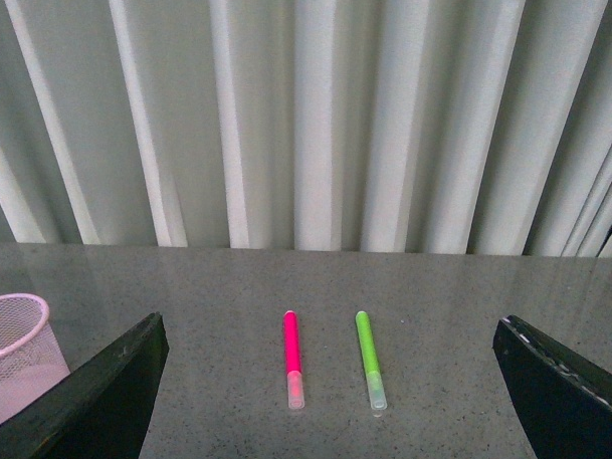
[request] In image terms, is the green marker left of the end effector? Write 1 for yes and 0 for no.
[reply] 0
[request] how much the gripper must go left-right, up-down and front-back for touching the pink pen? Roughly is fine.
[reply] 1 centimetre to the left, then 26 centimetres down, then 28 centimetres forward.
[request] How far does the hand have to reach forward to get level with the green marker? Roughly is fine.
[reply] About 22 centimetres.
